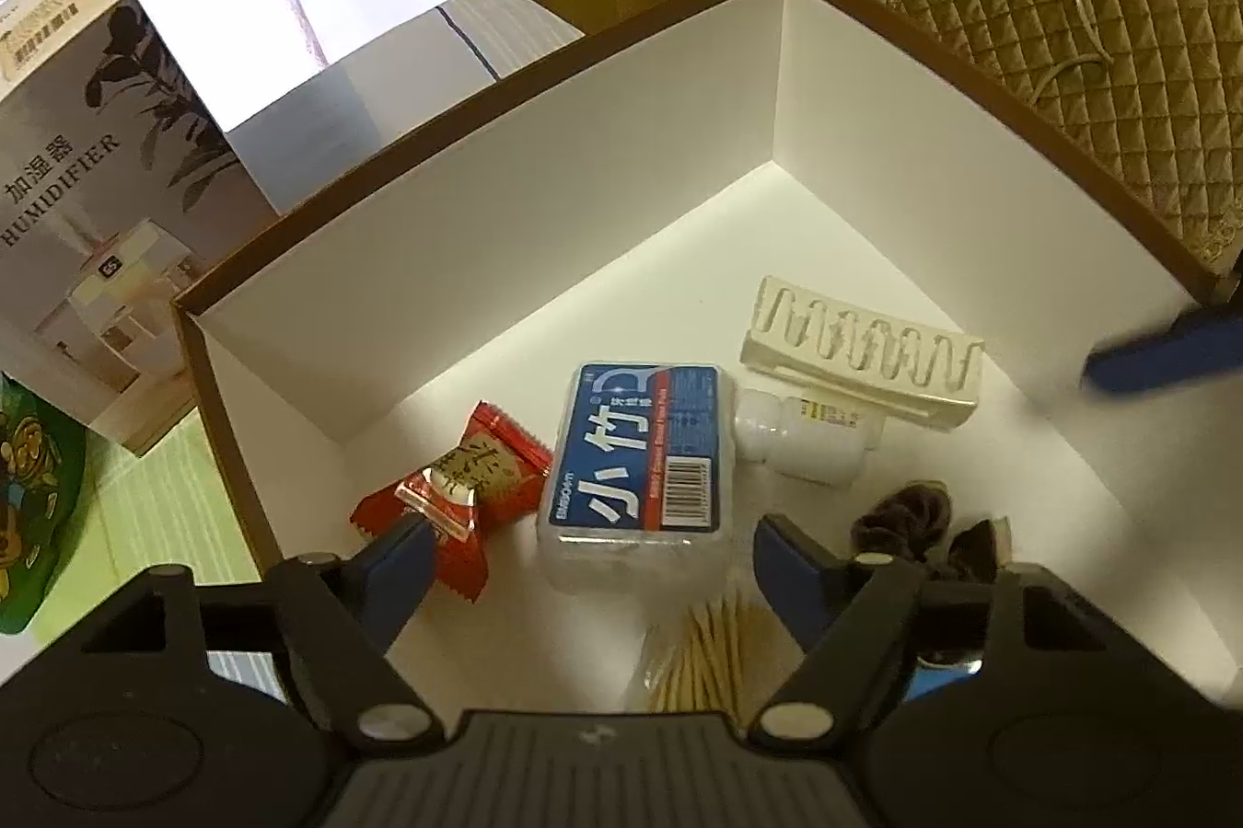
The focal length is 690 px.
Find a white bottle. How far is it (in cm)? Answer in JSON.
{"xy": [807, 439], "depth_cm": 22.1}
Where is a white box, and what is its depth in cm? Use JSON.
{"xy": [608, 202], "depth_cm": 25.7}
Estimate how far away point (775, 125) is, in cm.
28.6
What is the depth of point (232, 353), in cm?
19.2
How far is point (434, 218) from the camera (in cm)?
20.9
